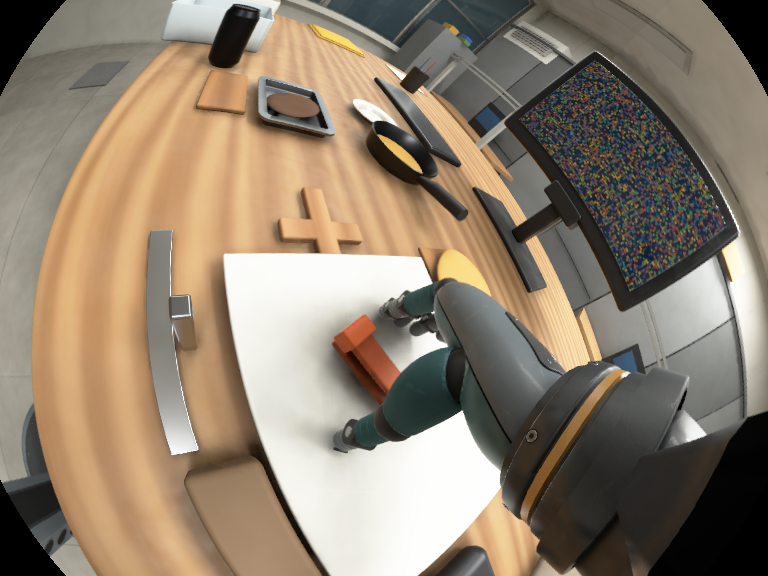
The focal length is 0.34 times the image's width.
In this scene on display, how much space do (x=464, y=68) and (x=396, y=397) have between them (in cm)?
359.0

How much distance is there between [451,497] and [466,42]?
346.8cm

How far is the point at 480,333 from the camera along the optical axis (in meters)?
0.093

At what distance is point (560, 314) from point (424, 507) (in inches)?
30.82

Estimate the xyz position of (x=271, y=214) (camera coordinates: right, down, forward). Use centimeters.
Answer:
(-10.6, -6.9, 22.2)

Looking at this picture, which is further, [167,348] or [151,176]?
[151,176]

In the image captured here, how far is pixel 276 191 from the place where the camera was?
23.7 cm

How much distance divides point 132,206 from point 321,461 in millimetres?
246

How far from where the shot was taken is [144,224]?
13.8 centimetres

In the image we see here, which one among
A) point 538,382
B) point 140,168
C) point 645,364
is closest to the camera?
point 538,382

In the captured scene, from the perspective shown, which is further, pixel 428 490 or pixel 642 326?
pixel 642 326

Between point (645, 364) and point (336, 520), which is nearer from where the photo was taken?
point (336, 520)

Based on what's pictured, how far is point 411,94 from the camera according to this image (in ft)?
2.992

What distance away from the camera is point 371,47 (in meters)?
2.239

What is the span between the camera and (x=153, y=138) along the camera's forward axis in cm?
16.1

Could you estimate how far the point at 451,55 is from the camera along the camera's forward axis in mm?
2024

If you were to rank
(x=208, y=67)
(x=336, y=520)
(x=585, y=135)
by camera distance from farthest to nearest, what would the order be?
(x=585, y=135) > (x=208, y=67) > (x=336, y=520)

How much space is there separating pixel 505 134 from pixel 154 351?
3405mm

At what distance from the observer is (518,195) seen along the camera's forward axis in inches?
98.02

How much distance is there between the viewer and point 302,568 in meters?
0.081

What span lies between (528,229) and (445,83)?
9.900 feet

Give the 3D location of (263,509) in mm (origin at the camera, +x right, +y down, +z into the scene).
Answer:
(-66, 122, 94)

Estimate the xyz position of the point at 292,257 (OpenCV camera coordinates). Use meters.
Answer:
(-0.073, -0.024, 0.198)
